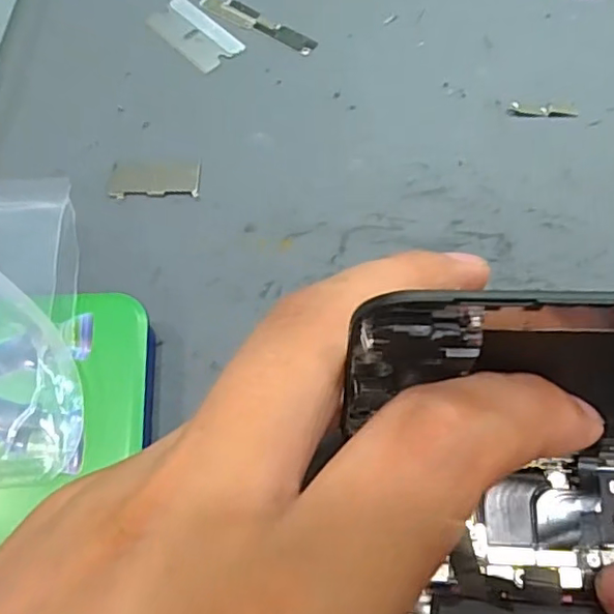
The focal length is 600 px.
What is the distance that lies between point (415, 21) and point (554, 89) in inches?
2.27

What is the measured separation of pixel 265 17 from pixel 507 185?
113 mm

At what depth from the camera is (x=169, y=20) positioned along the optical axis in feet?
0.743

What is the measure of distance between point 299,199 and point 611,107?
0.112m

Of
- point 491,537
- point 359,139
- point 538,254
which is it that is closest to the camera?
point 491,537

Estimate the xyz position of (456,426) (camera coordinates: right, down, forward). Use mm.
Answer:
(21, 17, 85)

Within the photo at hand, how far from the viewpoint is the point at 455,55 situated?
0.712 ft

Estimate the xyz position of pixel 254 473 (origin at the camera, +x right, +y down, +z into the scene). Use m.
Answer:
(-0.008, 0.025, 0.091)

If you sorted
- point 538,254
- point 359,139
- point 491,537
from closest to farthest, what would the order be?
1. point 491,537
2. point 538,254
3. point 359,139

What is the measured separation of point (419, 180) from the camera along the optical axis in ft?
0.631

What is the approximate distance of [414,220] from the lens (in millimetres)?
185

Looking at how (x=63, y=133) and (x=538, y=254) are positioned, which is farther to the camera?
(x=63, y=133)

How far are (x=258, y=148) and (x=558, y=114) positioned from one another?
0.335ft

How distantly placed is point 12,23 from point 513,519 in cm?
23.9

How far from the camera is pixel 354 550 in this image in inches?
3.01

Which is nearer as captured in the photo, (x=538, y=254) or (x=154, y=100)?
(x=538, y=254)

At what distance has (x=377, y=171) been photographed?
19.4cm

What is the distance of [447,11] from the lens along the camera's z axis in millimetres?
227

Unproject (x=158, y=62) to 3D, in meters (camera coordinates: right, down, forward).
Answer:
(-0.054, -0.089, 0.218)

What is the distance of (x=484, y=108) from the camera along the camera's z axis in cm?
20.7

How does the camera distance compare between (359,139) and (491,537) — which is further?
(359,139)

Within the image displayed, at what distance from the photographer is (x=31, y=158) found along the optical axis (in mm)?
197

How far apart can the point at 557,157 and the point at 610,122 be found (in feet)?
0.083
